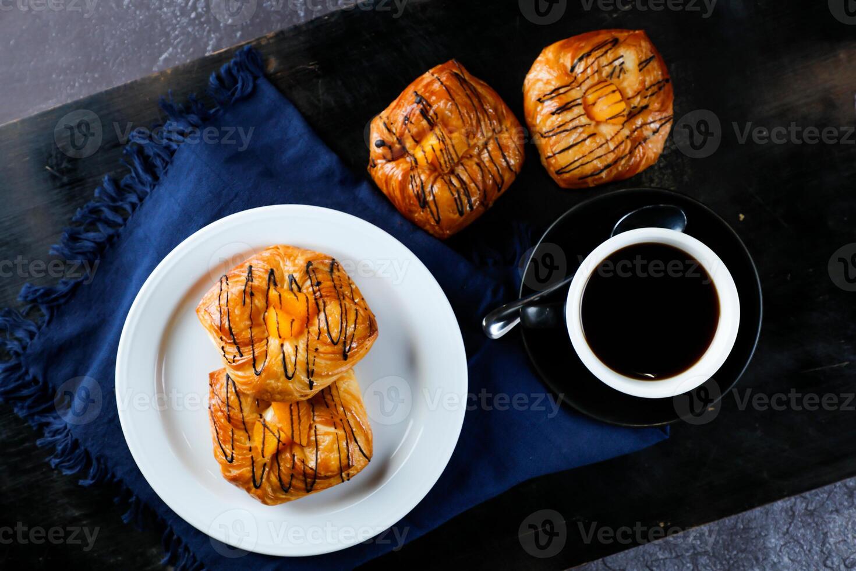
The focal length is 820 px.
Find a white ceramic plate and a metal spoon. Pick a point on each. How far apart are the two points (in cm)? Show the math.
White ceramic plate: at (382, 377), depth ~ 51.7 cm
Metal spoon: at (624, 224), depth ~ 49.4 cm
Difference across the image ~ 17.5 cm
Depth difference = 51.7 - 49.4 = 2.3 cm
Straight-line distance = sqrt(difference across the image**2 + depth difference**2) = sqrt(17.5**2 + 2.3**2) = 17.7 cm
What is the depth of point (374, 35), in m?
0.56
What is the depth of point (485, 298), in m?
0.54
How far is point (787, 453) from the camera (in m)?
0.56
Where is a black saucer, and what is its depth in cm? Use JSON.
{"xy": [575, 250], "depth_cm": 50.2}
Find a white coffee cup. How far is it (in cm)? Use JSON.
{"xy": [712, 349], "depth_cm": 47.0}
